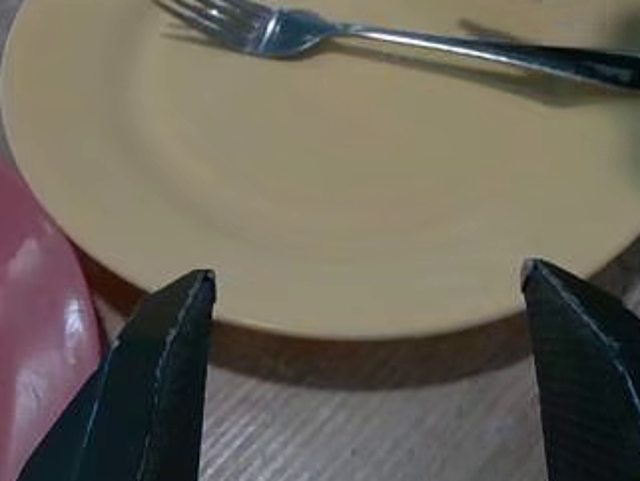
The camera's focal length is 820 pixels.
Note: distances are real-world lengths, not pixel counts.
distance from point (x=134, y=272) to point (x=585, y=126) is roughly 5.6in
For point (x=112, y=88) versus point (x=74, y=364), the deeper object is point (x=112, y=88).
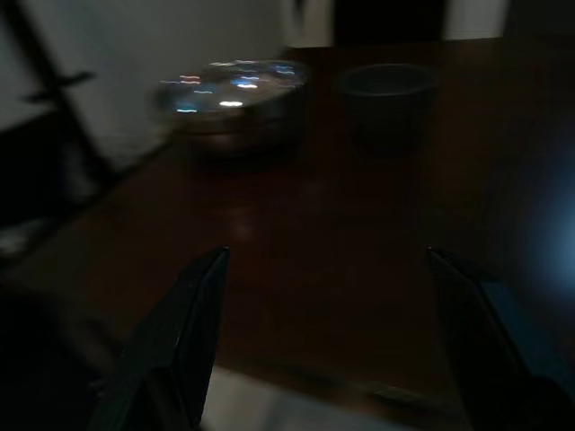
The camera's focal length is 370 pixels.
distance from point (x=491, y=281) to point (x=234, y=133) is roughly 12.6in
For point (x=200, y=307) versus point (x=234, y=133), the deeper object is point (x=234, y=133).
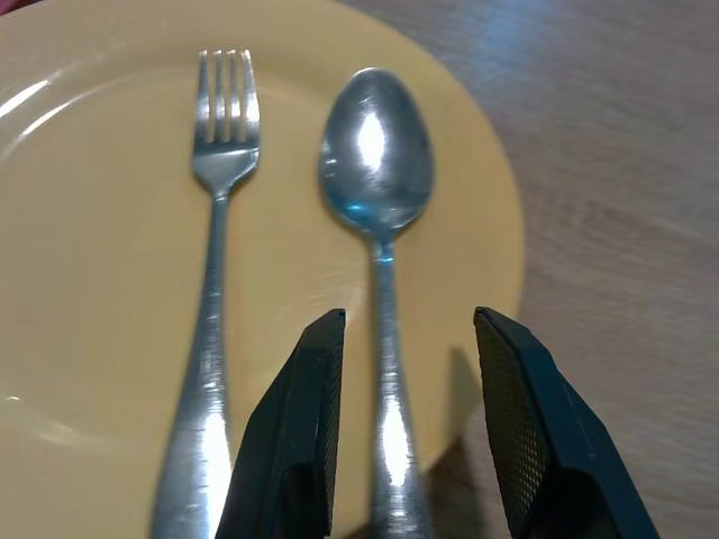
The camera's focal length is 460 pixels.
distance from point (x=293, y=191) to point (x=33, y=429) is roughly 3.6in
For point (x=33, y=429) versus point (x=60, y=84), the deeper object is point (x=60, y=84).
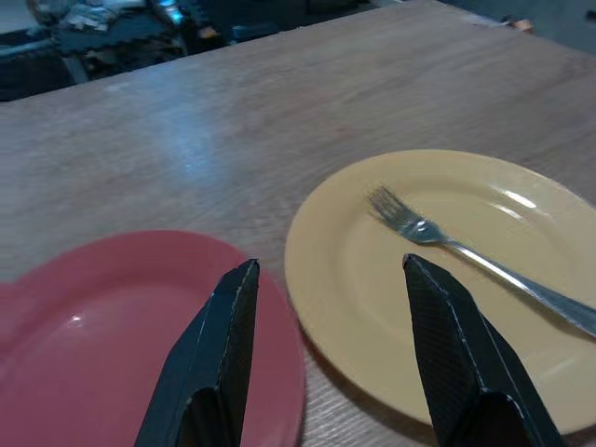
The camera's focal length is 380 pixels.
distance from point (x=322, y=397) to point (x=219, y=409) is roughly 5.2in
For point (x=219, y=409) versus point (x=240, y=157), the deeper object is point (x=240, y=157).
